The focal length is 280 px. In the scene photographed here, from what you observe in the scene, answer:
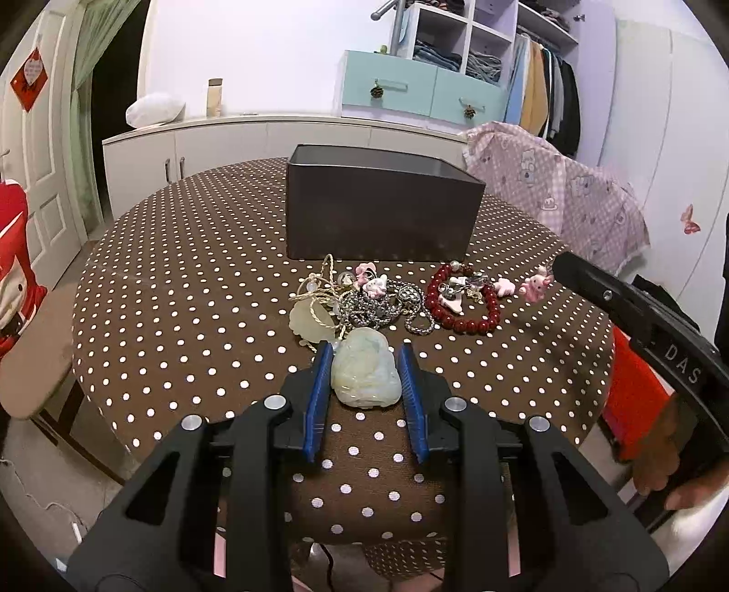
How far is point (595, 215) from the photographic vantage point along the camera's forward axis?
0.740 meters

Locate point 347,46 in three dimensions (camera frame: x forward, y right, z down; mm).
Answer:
(1024, -94, -1162)

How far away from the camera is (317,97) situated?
3.824 feet

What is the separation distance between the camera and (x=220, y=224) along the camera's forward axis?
0.228m

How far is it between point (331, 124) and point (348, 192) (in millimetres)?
886

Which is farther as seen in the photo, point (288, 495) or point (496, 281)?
point (496, 281)

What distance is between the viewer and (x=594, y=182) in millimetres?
678

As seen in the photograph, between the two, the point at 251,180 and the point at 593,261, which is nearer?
the point at 251,180

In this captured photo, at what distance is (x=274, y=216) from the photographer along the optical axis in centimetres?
25.1

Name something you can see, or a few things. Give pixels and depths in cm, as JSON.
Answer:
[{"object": "jade pendant", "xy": [367, 376], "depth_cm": 10.6}]

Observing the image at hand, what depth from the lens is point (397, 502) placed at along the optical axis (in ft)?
0.249

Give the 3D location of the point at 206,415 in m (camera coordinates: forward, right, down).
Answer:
(0.091, -0.065, 0.054)

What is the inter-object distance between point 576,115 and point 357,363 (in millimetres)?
1626

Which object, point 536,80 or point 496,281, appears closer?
point 496,281

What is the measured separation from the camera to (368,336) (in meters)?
0.124

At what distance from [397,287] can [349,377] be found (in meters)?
0.077

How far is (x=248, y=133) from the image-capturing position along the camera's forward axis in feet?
2.772

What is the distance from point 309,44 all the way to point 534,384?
5.035 feet
